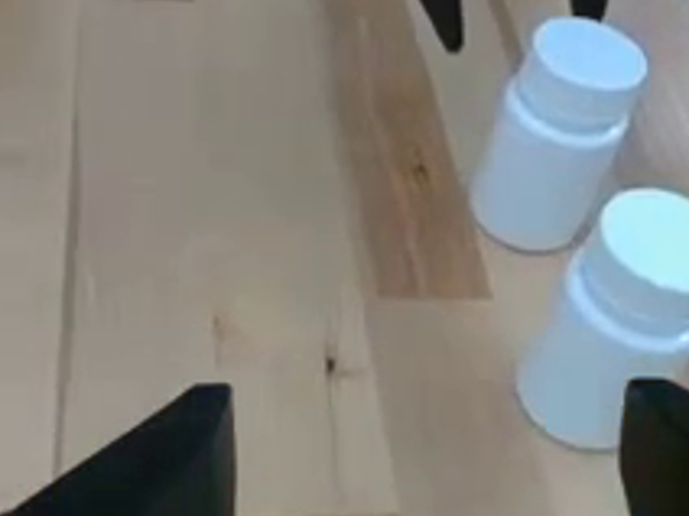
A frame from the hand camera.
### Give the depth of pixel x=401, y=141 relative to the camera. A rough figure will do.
15 inches.

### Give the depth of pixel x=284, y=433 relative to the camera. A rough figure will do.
11 inches.

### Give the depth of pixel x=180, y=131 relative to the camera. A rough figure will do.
14 inches.

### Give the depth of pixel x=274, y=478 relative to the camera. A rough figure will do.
11 inches.

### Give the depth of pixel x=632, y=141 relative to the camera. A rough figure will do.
16 inches.

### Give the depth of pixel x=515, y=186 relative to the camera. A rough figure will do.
13 inches.

